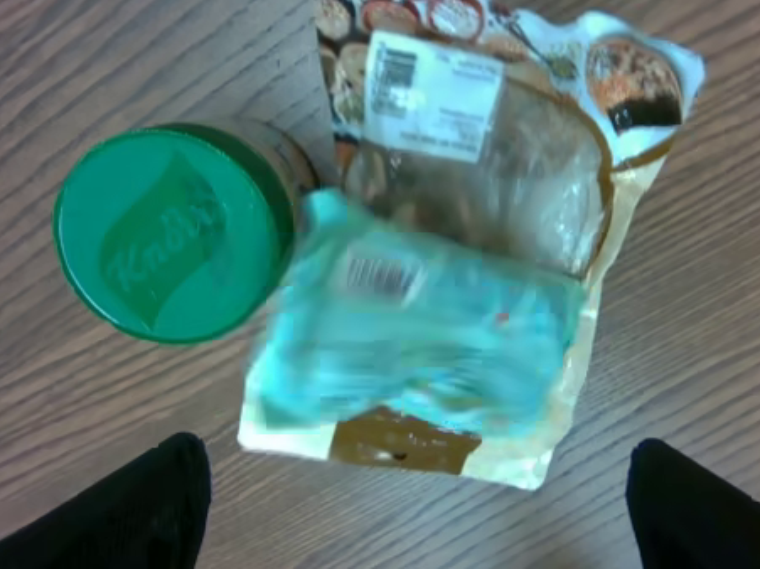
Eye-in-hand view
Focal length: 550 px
**Question:** which is deeper the blurred teal plastic-wrapped packet or the green-lidded jar
Use a full sentence.
**Answer:** Measured from the camera, the farther of the blurred teal plastic-wrapped packet and the green-lidded jar is the blurred teal plastic-wrapped packet.

**Question:** Any idea how wide the green-lidded jar is? Use a full sentence.
**Answer:** Edge to edge, the green-lidded jar spans 6.8 centimeters.

**Question:** I need the actual distance from the blurred teal plastic-wrapped packet located at x=428, y=327 to the green-lidded jar located at x=172, y=229, not the on-screen one. Use a full sentence.
**Answer:** The distance from the blurred teal plastic-wrapped packet to the green-lidded jar is 8.6 centimeters.

